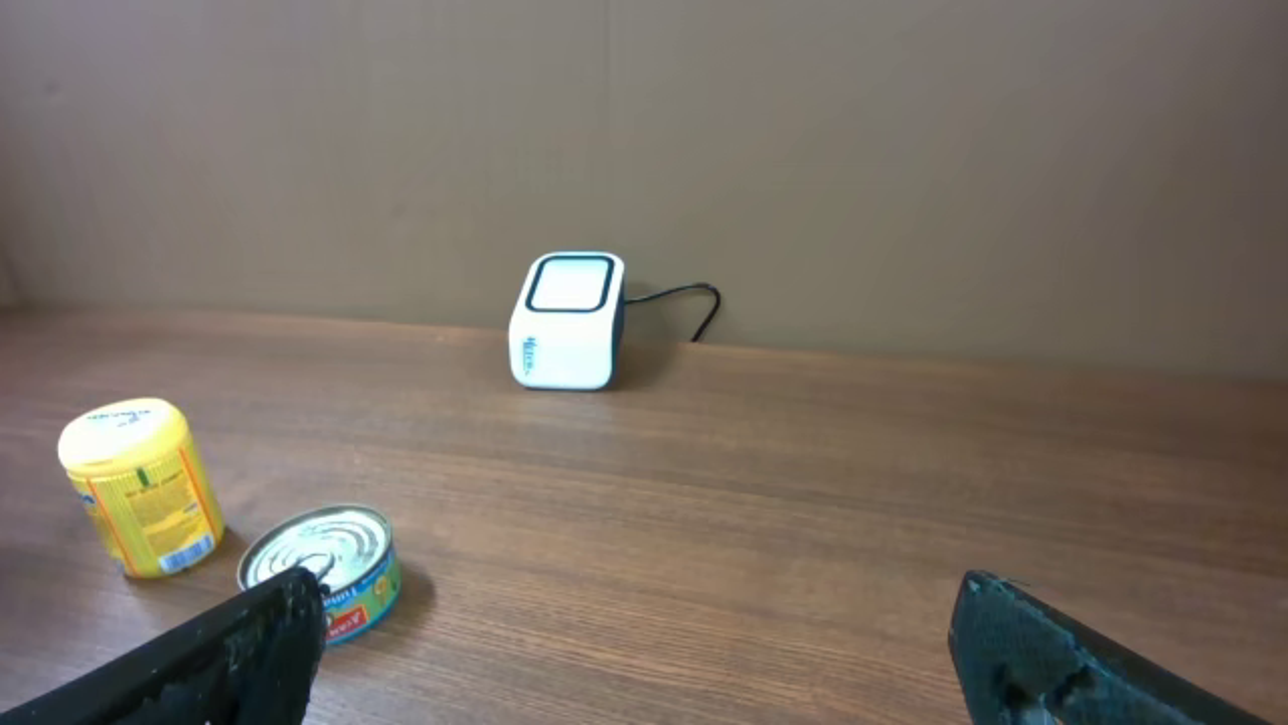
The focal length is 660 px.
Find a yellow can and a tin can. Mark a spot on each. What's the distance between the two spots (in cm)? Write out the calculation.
Yellow can: pixel (127, 450), depth ≈ 33.6 cm
Tin can: pixel (333, 542), depth ≈ 34.0 cm
Offset across the image ≈ 11.6 cm
Depth offset = 34.0 - 33.6 = 0.4 cm
Distance = √(offset across the image² + depth offset²) = √(11.6² + 0.4²) = 11.6 cm
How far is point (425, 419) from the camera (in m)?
0.53
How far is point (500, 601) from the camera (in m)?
0.34
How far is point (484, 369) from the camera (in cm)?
60.5
